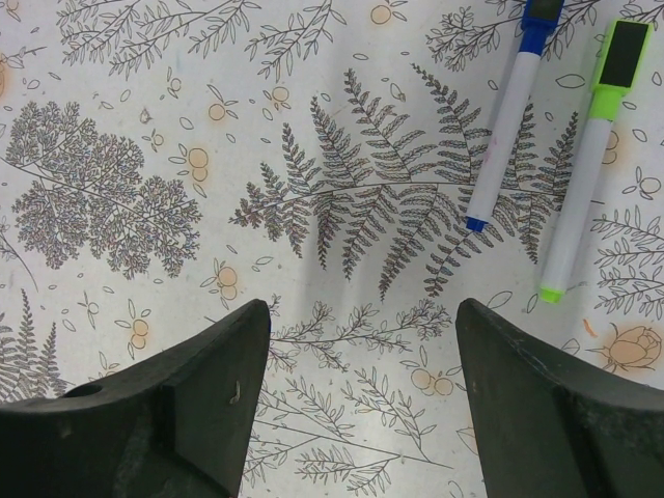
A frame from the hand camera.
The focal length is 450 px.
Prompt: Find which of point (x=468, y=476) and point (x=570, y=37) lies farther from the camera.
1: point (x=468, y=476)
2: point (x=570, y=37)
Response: 1

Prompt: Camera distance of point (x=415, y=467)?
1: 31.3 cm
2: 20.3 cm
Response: 2

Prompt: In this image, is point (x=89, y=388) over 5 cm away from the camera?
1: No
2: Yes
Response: 2

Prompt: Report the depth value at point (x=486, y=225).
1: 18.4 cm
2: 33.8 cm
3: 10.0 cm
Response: 1

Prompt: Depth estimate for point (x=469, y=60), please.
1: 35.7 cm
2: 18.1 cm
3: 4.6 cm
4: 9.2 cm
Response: 2

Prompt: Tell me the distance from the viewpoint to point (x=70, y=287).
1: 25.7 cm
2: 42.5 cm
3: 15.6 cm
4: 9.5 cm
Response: 1

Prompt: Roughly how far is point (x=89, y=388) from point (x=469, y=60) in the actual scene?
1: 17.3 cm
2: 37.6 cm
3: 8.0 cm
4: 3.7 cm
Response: 1

